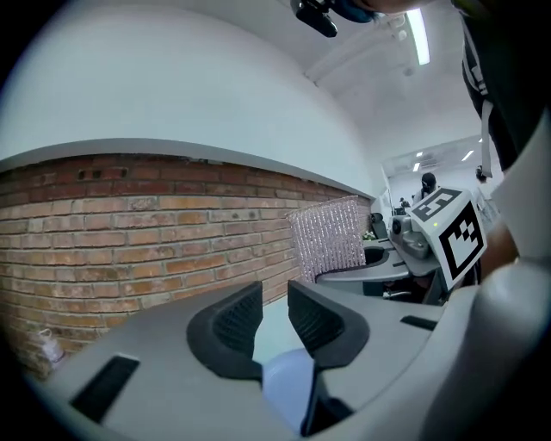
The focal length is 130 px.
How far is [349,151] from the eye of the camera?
1383 millimetres

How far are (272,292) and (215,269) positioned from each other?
335mm

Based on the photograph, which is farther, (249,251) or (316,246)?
(249,251)

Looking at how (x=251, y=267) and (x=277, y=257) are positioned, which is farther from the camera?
(x=277, y=257)

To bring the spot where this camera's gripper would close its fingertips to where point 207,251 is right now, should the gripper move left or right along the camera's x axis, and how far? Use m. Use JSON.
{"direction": "left", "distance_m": 0.287}

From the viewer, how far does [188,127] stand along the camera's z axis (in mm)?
346

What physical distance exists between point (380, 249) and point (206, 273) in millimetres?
557

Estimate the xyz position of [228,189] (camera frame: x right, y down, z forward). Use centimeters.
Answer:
(-22.1, -13.4, 57.6)

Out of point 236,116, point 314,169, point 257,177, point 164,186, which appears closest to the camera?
point 164,186

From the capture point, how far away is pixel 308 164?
764 millimetres

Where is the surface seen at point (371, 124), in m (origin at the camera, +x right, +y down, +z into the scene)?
(2.073, -2.054, 2.083)

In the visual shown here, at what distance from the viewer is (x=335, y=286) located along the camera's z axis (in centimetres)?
13.5

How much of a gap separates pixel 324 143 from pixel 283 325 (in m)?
1.228

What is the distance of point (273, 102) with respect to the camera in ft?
2.072

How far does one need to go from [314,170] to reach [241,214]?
1.794 feet

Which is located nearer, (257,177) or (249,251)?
(249,251)

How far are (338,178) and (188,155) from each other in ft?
3.517

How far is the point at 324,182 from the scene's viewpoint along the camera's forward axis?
1.008 metres

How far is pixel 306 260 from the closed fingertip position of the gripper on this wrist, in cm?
5.4

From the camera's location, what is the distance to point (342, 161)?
1150 mm

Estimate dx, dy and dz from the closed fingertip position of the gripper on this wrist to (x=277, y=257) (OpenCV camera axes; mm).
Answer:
(0, 165, 591)

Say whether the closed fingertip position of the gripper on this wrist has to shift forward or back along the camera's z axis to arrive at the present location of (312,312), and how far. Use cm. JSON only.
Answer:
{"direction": "back", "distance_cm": 3.8}

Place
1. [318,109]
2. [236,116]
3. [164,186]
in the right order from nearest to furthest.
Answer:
[164,186]
[236,116]
[318,109]

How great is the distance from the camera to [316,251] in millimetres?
153

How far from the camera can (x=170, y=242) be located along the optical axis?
1.314 ft

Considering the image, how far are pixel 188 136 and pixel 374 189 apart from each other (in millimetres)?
2685

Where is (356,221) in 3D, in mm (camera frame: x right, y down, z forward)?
(99, 4, 145)
